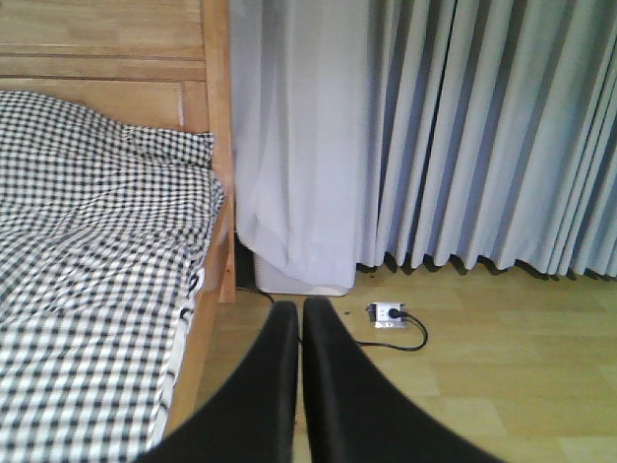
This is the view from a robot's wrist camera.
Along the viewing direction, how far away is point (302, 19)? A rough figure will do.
Looks like 4 ft.

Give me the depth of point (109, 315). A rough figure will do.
2 ft from the camera.

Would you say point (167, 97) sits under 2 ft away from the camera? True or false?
false

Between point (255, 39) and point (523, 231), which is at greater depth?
Point (523, 231), I'd say.

